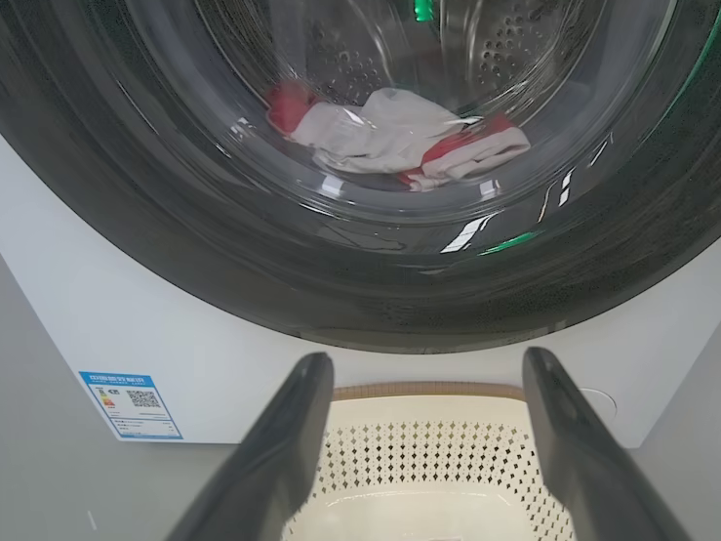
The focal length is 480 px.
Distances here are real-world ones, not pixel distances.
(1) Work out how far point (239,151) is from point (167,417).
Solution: 0.294 m.
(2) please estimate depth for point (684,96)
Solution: 0.216 m.
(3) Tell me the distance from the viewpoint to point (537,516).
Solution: 0.416 m.
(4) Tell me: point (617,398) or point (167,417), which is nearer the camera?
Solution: Point (617,398).
